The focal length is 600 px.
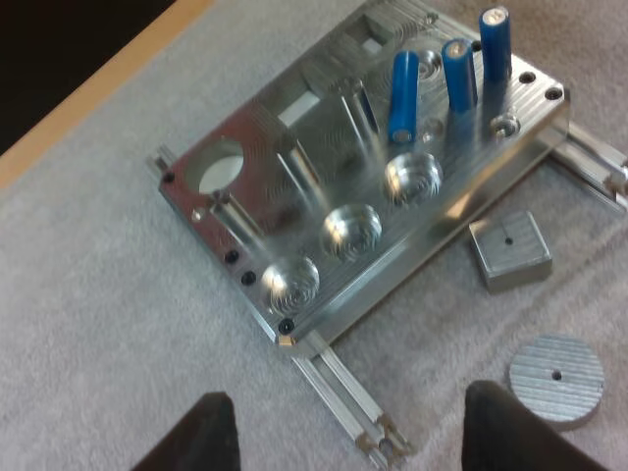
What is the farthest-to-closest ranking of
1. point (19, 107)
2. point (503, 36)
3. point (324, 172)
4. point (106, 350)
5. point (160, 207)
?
point (19, 107) > point (160, 207) > point (106, 350) > point (324, 172) > point (503, 36)

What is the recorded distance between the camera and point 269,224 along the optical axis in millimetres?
405

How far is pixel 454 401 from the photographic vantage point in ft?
1.218

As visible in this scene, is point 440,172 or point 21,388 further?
point 21,388

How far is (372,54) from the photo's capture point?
0.444 m

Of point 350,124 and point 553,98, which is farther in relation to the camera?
point 350,124

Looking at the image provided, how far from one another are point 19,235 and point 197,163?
21.6 centimetres

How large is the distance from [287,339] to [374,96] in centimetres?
18.4

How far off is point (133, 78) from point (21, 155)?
0.457ft

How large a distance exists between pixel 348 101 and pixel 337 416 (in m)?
0.197

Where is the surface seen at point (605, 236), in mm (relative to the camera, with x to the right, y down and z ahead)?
(181, -6, 388)

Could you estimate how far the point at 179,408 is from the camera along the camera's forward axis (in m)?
0.428

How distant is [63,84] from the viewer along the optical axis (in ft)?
2.082

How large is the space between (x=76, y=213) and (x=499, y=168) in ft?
1.244

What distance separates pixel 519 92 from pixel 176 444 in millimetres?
361

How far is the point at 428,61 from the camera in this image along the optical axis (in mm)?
425

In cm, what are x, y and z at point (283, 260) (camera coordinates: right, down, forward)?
(-2.8, 0.9, 38.9)

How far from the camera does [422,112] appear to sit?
0.407 m

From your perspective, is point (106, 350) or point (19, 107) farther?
point (19, 107)

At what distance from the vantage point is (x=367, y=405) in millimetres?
363

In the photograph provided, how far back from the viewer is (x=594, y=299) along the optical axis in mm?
373

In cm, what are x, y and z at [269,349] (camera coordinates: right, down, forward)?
(-4.0, 7.4, 42.7)

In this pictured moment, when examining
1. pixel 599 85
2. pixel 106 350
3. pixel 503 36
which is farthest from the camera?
pixel 106 350
